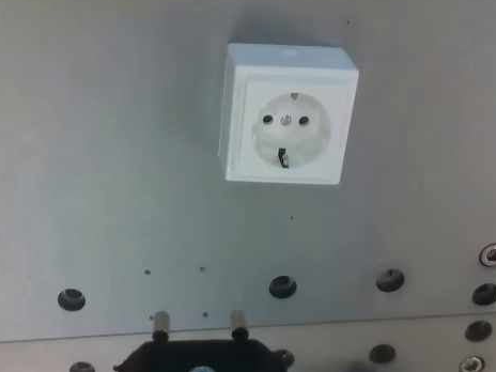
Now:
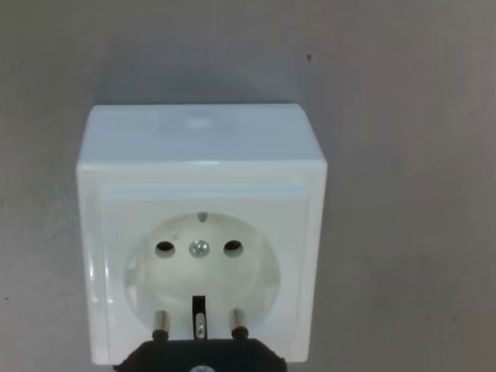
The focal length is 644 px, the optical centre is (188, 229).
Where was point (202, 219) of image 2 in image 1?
[294, 98]
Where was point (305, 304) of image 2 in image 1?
[340, 146]
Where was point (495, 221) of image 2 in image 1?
[444, 125]
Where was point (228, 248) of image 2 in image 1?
[300, 122]
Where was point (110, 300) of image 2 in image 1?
[242, 140]
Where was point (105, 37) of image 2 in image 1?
[240, 6]
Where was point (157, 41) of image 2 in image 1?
[267, 9]
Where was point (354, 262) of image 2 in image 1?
[363, 145]
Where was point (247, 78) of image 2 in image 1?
[313, 33]
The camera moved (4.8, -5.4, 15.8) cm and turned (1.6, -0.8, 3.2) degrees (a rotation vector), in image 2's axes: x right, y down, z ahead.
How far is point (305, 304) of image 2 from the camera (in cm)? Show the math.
Same point in image 1: (340, 146)
Lens distortion: small
Corrected for the turn = (340, 146) rotated by (-1.6, 0.8, -3.2) degrees = (345, 155)
Disparity in y = 155 - 304 = -149 px
Pixels from centre = 155 - 229 = -74 px
Depth = (focal length * move down - pixels from centre * move ahead) / disparity = (644 * (-5.4) - (-74) * 15.8) / (-149) = (-3477.6 - (-1169.2)) / (-149) = -2308.4 / (-149) = 15.5 cm
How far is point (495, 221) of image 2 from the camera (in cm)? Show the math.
Same point in image 1: (444, 125)
Lens distortion: small
Corrected for the turn = (444, 125) rotated by (-1.6, 0.8, -3.2) degrees = (448, 128)
Disparity in y = 128 - 221 = -93 px
Pixels from centre = 128 - 229 = -101 px
Depth = (focal length * move down - pixels from centre * move ahead) / disparity = (644 * (-5.4) - (-101) * 15.8) / (-93) = (-3477.6 - (-1595.8)) / (-93) = -1881.8 / (-93) = 20.2 cm
